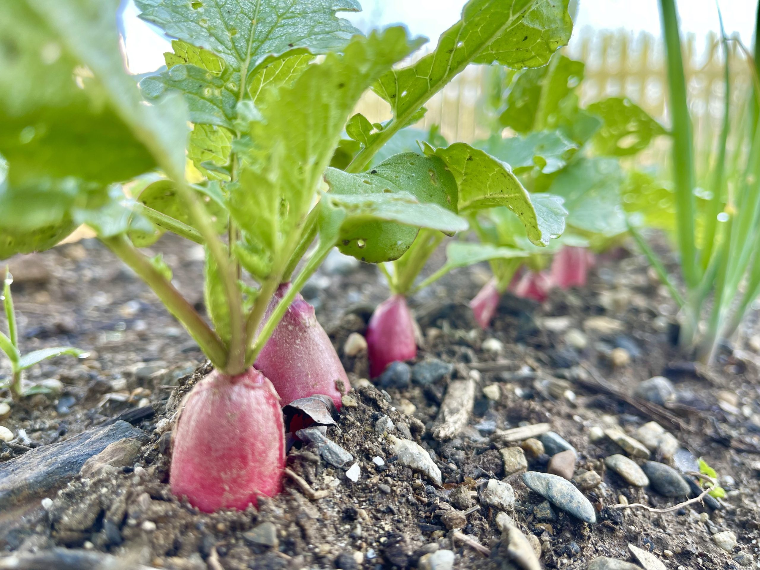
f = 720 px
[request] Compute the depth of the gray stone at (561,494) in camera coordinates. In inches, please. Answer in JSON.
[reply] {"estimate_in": 7.8}
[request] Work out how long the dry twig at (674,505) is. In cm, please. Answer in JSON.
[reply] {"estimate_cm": 3.3}
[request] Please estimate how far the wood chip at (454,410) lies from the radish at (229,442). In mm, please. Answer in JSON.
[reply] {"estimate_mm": 87}
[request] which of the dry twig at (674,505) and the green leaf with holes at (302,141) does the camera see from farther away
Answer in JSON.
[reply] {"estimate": "dry twig"}
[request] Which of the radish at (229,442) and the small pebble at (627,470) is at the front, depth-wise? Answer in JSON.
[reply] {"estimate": "radish"}
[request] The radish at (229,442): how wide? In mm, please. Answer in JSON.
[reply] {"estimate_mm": 26}
